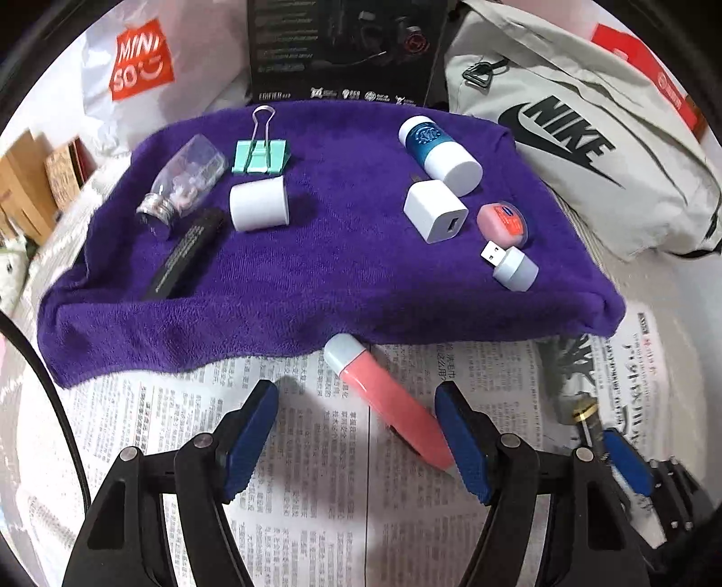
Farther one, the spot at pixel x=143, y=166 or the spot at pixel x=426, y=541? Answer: The spot at pixel x=143, y=166
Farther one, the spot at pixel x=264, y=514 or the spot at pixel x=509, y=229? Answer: The spot at pixel x=509, y=229
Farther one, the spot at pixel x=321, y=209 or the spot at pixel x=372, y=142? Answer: The spot at pixel x=372, y=142
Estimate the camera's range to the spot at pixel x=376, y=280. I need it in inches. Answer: 5.7 in
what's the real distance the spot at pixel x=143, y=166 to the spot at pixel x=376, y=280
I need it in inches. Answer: 8.5 in
